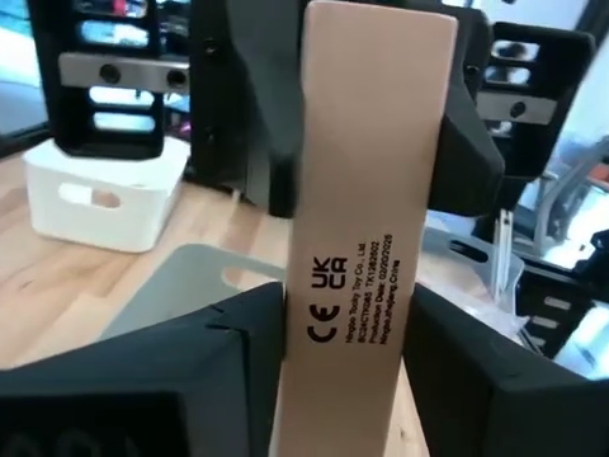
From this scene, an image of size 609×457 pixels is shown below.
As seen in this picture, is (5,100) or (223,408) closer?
(223,408)

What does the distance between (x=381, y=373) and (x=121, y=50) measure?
132 millimetres

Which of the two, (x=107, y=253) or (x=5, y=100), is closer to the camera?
(x=107, y=253)

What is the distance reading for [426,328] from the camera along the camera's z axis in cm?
8.4

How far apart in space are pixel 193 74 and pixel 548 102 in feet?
0.445

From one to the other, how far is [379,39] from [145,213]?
1.254ft

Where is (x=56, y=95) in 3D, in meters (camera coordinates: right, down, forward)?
(-0.081, -0.043, 0.133)

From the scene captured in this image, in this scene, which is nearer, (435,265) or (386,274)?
(386,274)

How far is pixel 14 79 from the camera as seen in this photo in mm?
3522

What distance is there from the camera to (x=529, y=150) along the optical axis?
6.86 inches

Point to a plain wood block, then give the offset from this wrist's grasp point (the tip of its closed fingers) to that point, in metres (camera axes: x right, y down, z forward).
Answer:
(368, 191), offset (0.006, -0.029, -0.008)

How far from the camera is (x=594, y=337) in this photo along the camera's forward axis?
103.38 inches

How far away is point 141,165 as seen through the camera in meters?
0.575

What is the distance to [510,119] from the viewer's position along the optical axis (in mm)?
167

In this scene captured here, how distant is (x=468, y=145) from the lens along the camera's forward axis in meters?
0.090

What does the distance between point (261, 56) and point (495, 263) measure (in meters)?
0.588

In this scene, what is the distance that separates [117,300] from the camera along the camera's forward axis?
1.238ft

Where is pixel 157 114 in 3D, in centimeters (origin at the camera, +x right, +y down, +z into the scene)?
(-5.4, -4.2, 15.2)
